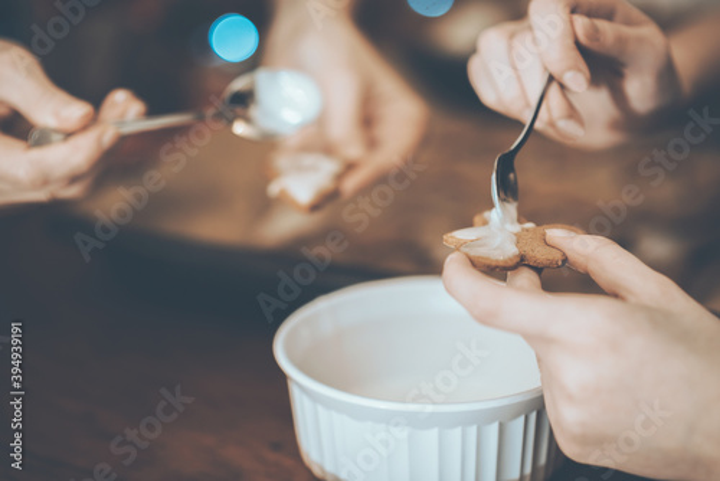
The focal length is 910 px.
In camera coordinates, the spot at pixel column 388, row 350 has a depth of 53.9 cm.
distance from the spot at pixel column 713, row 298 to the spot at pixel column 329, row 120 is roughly 28.3 cm
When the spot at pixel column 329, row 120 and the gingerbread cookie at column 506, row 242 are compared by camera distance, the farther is the spot at pixel column 329, row 120.
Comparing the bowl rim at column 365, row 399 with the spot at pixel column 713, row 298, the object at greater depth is the spot at pixel column 713, row 298.
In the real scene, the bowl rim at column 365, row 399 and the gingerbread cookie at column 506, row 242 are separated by 10.3 cm, point to point.
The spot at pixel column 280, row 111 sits 62.2 cm from the camera.
